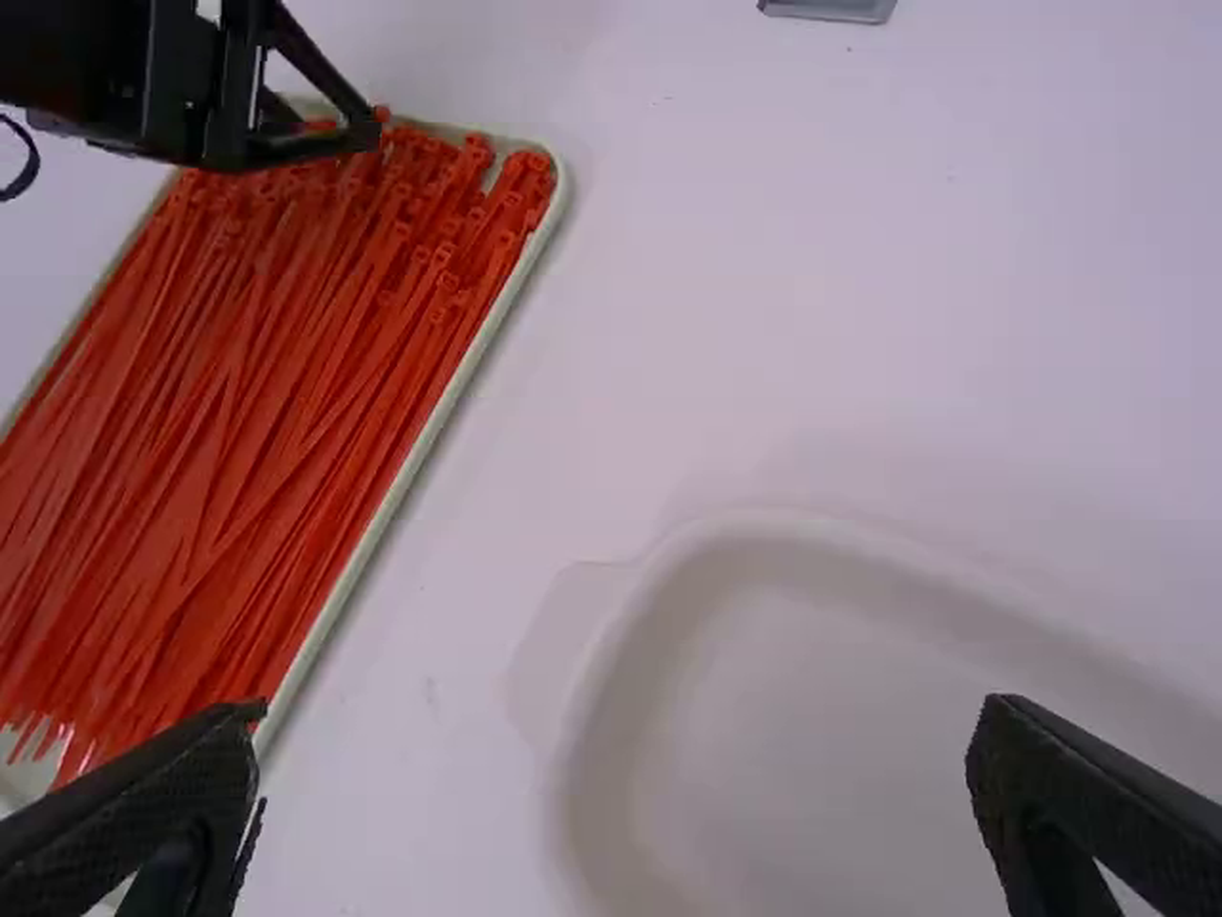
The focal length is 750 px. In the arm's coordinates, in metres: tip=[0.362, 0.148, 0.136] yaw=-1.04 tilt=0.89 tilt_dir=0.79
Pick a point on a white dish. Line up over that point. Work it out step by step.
White dish: pixel (802, 533)
Where the gripper would land: (779, 762)
Gap right in the picture ≈ 0.017 m
Gap up in the picture ≈ 0.066 m
Picture right, in the arm's axes = (cos(yaw), sin(yaw)) = (cos(-1.04), sin(-1.04)) = (0.506, -0.862)
Picture up, in the arm's axes = (-sin(yaw), cos(yaw)) = (0.862, 0.506)
Move = gap right * picture right + gap up * picture up = 0.017 * (0.506, -0.862) + 0.066 * (0.862, 0.506) = (0.065, 0.019) m
New position = tip + move = (0.362, 0.148) + (0.065, 0.019) = (0.427, 0.167) m
Length of the move = sqrt(0.065^2 + 0.019^2) = 0.068 m
Lined up to begin with (within 0.02 m)? 0.068 >= 0.02, so no
